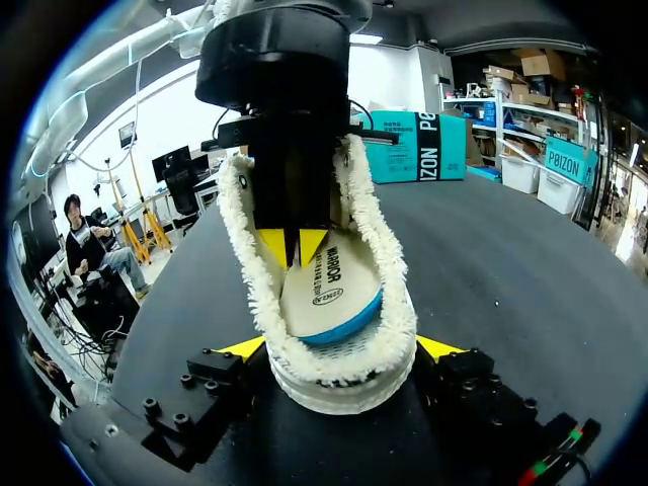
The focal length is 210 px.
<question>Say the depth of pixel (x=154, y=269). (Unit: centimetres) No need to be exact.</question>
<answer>About 183 cm from the camera.</answer>
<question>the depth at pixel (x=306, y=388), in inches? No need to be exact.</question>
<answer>I'd estimate 3 in.</answer>
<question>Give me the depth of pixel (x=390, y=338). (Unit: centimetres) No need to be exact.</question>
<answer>7 cm from the camera.</answer>
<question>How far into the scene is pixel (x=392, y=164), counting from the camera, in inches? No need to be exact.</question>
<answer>It's roughly 15 in from the lens.</answer>
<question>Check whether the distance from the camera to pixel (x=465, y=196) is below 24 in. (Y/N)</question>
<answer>Y</answer>
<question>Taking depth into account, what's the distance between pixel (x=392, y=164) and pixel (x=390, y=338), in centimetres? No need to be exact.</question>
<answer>That's roughly 38 cm.</answer>
